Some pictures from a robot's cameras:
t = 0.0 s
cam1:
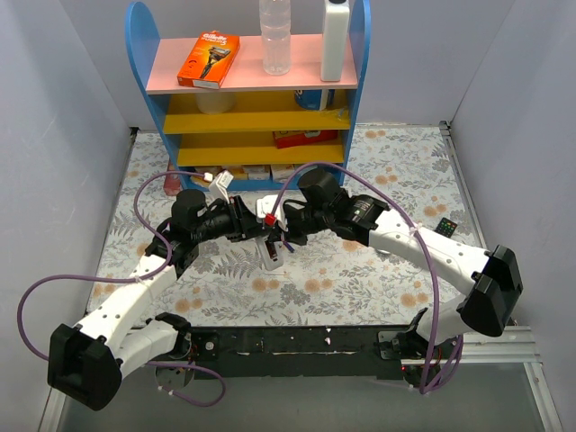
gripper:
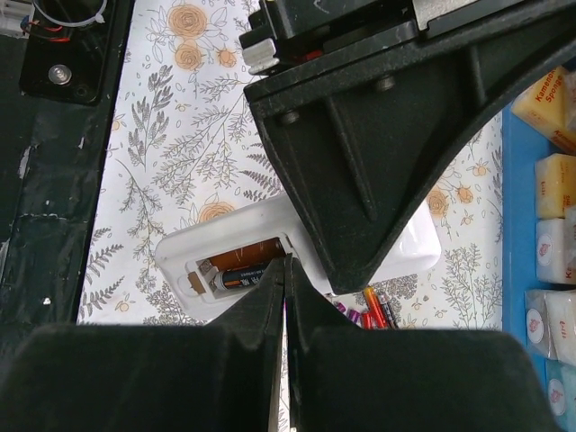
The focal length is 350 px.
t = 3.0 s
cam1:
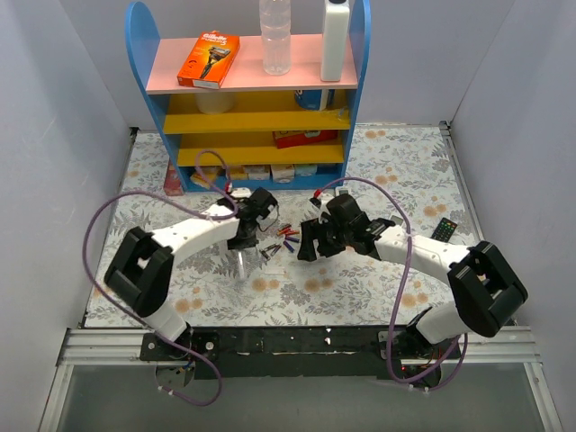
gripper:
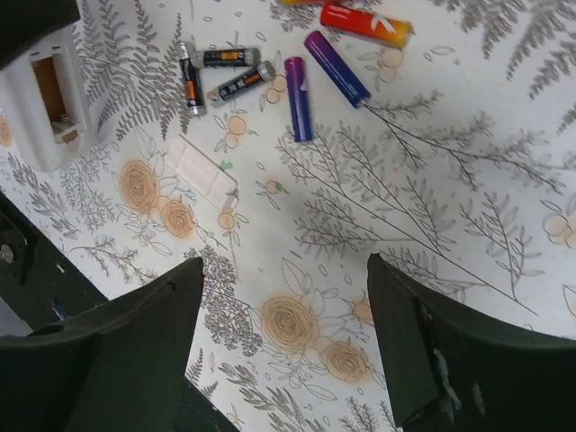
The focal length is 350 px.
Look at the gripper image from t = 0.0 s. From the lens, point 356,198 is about 12 centimetres away.
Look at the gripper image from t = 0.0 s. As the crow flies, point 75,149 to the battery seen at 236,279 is 27 centimetres.
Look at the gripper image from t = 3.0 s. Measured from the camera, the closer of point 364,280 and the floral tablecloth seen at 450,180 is the floral tablecloth seen at 450,180.
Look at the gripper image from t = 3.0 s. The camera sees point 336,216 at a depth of 20 centimetres.
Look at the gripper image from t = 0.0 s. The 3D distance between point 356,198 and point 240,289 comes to 8 centimetres.
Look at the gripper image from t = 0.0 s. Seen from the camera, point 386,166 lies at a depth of 11 centimetres.
